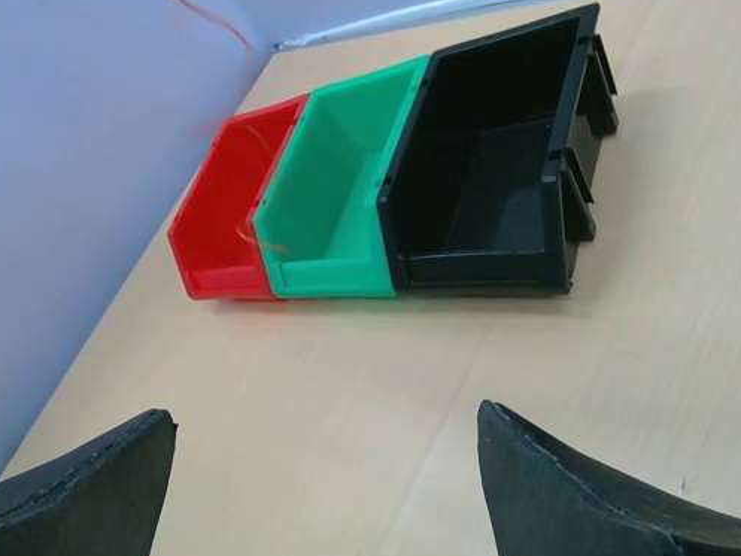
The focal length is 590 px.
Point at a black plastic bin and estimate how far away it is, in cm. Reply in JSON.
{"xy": [485, 194], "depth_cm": 43.6}
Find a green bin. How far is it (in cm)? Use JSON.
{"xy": [316, 216], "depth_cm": 50.0}
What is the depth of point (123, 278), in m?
0.778
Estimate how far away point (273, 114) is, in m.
0.540
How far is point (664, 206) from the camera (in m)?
0.352
